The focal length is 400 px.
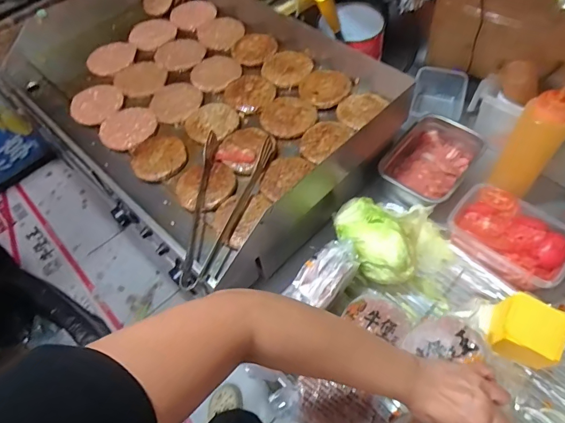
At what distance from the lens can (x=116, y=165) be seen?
2.421 ft

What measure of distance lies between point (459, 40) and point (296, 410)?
812 mm

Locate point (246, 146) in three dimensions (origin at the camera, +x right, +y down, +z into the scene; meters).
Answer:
(-0.062, -0.114, 0.703)

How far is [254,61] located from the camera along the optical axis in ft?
2.701

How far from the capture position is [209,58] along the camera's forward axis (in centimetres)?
84.9

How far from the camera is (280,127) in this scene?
0.722 m

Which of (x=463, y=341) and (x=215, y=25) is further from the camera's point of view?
(x=215, y=25)

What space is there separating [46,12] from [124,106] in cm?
28.0

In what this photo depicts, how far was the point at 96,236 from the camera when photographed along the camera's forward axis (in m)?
1.591

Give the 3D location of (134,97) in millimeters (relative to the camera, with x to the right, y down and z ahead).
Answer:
(-286, -222, 800)

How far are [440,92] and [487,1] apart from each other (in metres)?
0.204

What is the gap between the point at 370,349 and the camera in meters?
0.395

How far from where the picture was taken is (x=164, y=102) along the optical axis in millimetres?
788

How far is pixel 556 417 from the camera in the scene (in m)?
0.573

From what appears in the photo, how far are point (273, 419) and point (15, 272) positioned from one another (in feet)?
2.719

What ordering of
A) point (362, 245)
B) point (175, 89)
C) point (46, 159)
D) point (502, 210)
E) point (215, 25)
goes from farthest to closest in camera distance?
point (46, 159)
point (215, 25)
point (175, 89)
point (502, 210)
point (362, 245)

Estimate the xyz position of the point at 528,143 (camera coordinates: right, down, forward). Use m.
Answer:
(0.404, -0.112, 0.639)

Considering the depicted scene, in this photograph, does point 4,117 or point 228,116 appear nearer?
point 228,116

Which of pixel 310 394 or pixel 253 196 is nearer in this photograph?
pixel 310 394

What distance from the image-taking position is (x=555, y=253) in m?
0.637

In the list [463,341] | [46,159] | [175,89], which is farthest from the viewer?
[46,159]

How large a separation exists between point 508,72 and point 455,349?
53.2 centimetres

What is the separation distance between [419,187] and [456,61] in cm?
34.5
